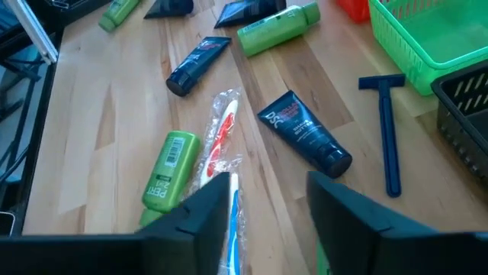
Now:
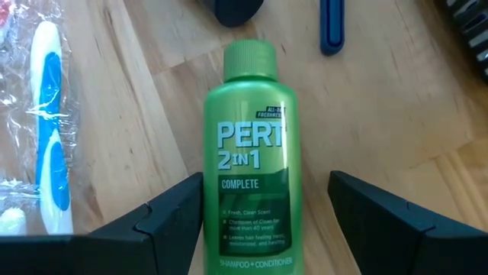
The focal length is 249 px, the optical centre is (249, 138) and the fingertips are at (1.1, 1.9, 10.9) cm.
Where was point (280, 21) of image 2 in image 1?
[360, 175]
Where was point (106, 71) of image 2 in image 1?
[260, 198]
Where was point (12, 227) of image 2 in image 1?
out of view
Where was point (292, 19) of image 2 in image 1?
[367, 174]
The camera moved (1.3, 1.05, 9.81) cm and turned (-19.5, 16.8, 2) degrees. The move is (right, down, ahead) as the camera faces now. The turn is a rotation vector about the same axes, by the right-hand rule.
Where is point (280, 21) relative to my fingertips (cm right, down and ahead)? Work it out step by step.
In image 1: (360, 175)
Lens distortion: small
Without the rotation = (360, 175) rotated by (19.5, -16.8, -2) degrees = (280, 87)
Disparity in y = 87 - 21 = 66 px
Pixels from centre = 87 - 138 = -51 px
Depth = (focal length * move down - pixels from centre * move ahead) / disparity = (249 * 1.05 - (-51) * 9.81) / 66 = (261.45 - (-500.31)) / 66 = 761.76 / 66 = 11.5 cm
Right of the camera = (x - centre x) * depth / focal length = (280 - 249) * 11.5 / 249 = 1.4 cm
Down from the camera = (y - centre y) * depth / focal length = (21 - 138) * 11.5 / 249 = -5.4 cm
Offset = (right, down, depth) - fingertips = (1.4, -5.4, 11.5) - (1.1, 1.9, 10.9) = (0.3, -7.3, 0.6) cm
Is that point where the fingertips would close? no
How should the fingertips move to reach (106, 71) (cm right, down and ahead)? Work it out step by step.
In image 1: (260, 198)
Lens distortion: small
Without the rotation = (260, 198) rotated by (19.5, -16.8, -2) degrees = (186, 113)
Disparity in x = 186 - 106 = 80 px
Pixels from centre = 186 - 249 = -63 px
Depth = (focal length * move right - pixels from centre * move ahead) / disparity = (249 * 1.3 - (-63) * 9.81) / 80 = (323.7 - (-618.03)) / 80 = 941.73 / 80 = 11.8 cm
Right of the camera = (x - centre x) * depth / focal length = (106 - 249) * 11.8 / 249 = -6.8 cm
Down from the camera = (y - centre y) * depth / focal length = (71 - 138) * 11.8 / 249 = -3.2 cm
Offset = (right, down, depth) - fingertips = (-6.8, -3.2, 11.8) - (1.1, 1.9, 10.9) = (-7.9, -5.1, 0.9) cm
Is that point where the fingertips would close? no
